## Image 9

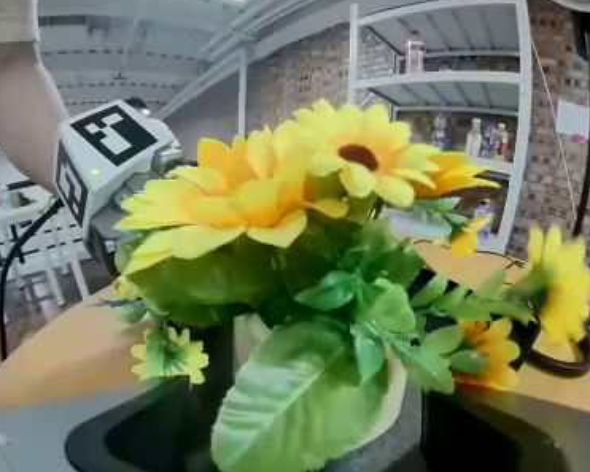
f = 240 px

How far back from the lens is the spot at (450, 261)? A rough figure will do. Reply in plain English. The z-distance from the camera to the spot at (450, 261) is 46 centimetres.
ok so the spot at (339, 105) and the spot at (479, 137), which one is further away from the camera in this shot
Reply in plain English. Of the two, the spot at (339, 105) and the spot at (479, 137), the farther is the spot at (339, 105).
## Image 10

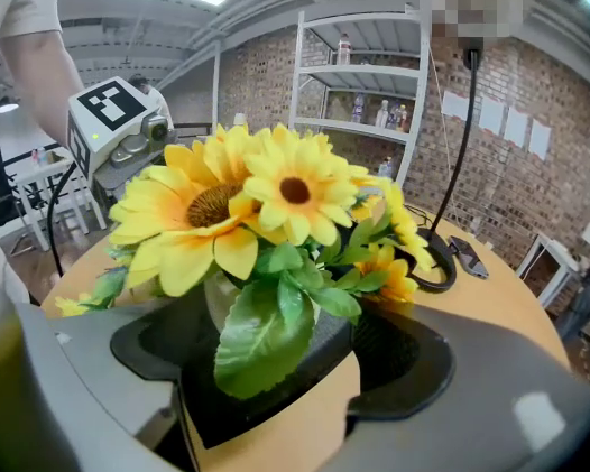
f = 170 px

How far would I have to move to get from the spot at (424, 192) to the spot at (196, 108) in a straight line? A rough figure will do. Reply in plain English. distance from the spot at (424, 192) to the spot at (196, 108) is roughly 443 centimetres
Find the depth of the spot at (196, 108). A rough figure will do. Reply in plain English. As far as I can tell, the spot at (196, 108) is 272 centimetres from the camera.
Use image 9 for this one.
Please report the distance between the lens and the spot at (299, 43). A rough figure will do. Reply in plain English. From where the picture was taken, the spot at (299, 43) is about 234 centimetres away.
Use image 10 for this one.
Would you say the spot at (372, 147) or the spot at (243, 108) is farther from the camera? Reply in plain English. Of the spot at (372, 147) and the spot at (243, 108), the more remote from the camera is the spot at (243, 108).
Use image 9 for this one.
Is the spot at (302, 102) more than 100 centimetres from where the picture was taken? Yes.
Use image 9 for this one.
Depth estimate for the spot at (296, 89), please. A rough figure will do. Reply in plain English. From the lens, the spot at (296, 89) is about 251 centimetres away.
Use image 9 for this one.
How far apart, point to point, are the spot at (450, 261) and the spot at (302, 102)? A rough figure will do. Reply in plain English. The estimated distance from the spot at (302, 102) to the spot at (450, 261) is 255 centimetres.
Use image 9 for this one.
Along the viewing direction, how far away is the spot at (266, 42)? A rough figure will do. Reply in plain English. Seen from the camera, the spot at (266, 42) lies at a depth of 268 centimetres.
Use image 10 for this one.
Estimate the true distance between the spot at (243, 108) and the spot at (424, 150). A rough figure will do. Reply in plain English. The direct distance between the spot at (243, 108) and the spot at (424, 150) works out to 256 centimetres.
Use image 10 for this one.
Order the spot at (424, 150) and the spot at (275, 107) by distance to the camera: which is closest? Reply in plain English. The nearer to the camera, of the spot at (424, 150) and the spot at (275, 107), is the spot at (424, 150).
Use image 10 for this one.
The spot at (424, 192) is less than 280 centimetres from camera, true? Yes.
